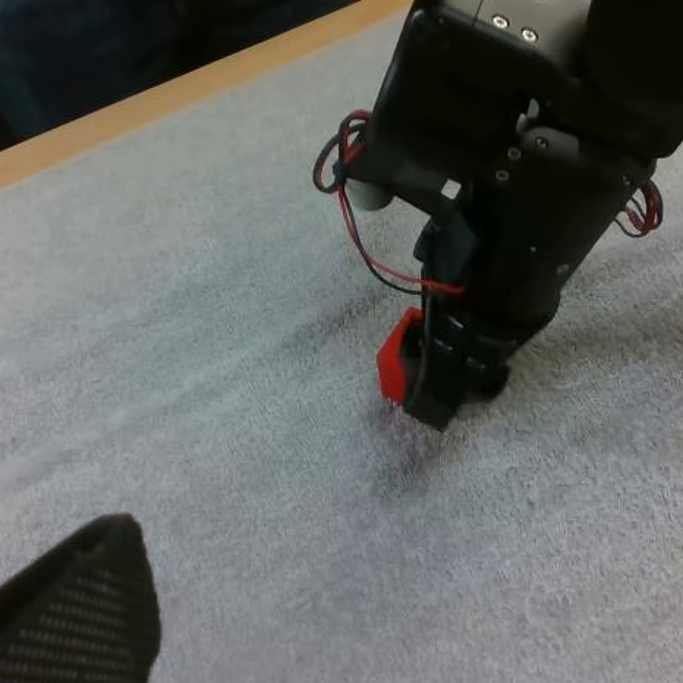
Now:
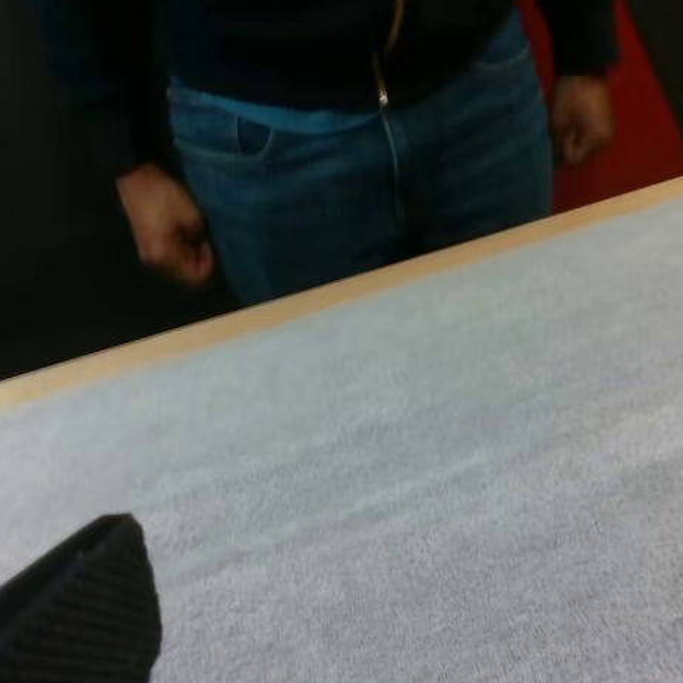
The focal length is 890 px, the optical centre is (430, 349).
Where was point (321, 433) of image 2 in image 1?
[133, 301]
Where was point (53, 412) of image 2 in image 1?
out of view
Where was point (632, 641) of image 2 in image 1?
[470, 498]
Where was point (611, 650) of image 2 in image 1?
[452, 509]
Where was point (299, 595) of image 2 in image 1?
[140, 491]
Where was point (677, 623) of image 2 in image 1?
[510, 475]
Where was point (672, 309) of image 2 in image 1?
hidden
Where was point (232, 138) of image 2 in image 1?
out of view
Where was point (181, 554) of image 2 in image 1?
[1, 459]
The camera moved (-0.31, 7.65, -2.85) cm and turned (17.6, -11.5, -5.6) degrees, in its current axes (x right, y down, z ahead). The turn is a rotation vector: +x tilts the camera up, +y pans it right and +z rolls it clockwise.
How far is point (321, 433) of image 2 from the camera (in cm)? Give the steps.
In image 1: (133, 301)
Lens distortion: small
Corrected for the turn = (133, 301) rotated by (-17.6, 11.5, 5.6) degrees = (310, 556)
Shift in y = 556 - 433 = 123 px
Pixels from centre = 556 - 349 = 207 px
Depth = (focal length × move down - pixels from centre × move ahead) / shift = (890 × 7.65 - 207 × (-2.85)) / 123 = (6808.5 - (-589.95)) / 123 = 7398.45 / 123 = 60.1 cm
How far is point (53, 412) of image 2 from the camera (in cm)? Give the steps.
In image 1: out of view, so can't triangulate
Depth by eye ≈ 67.0 cm
